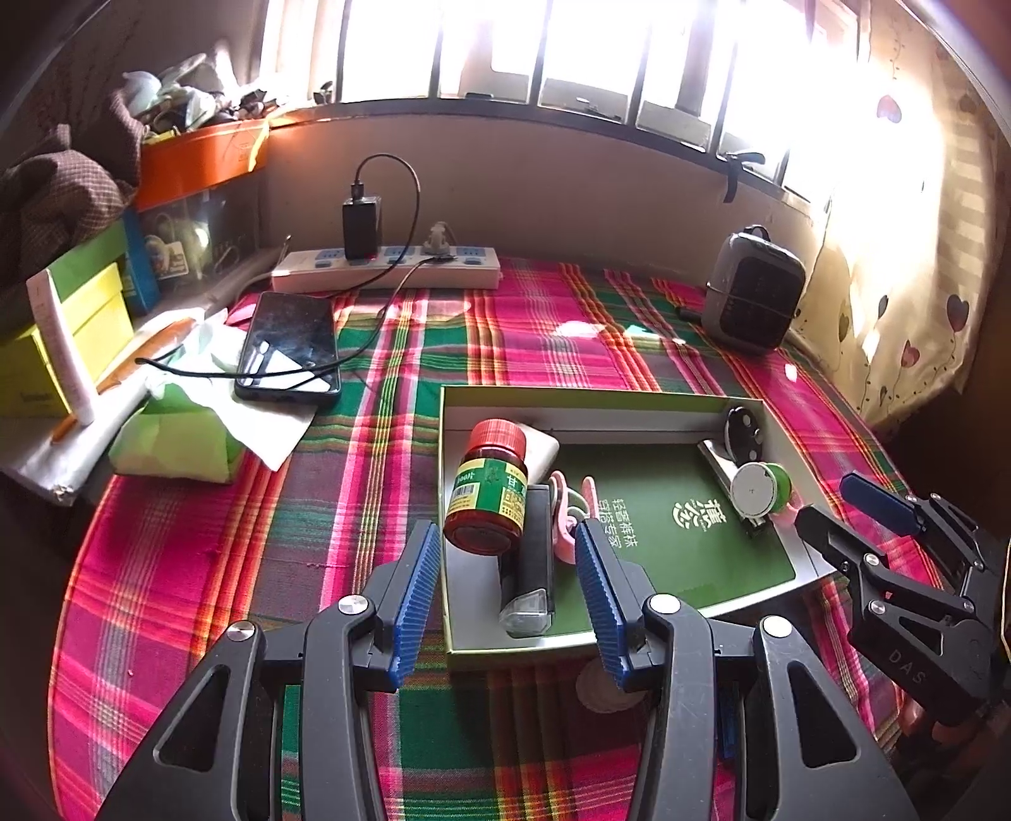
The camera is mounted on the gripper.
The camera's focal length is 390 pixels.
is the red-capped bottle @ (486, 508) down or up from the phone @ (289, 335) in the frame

down

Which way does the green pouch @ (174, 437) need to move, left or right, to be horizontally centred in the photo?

right

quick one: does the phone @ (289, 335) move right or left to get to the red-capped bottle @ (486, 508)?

right

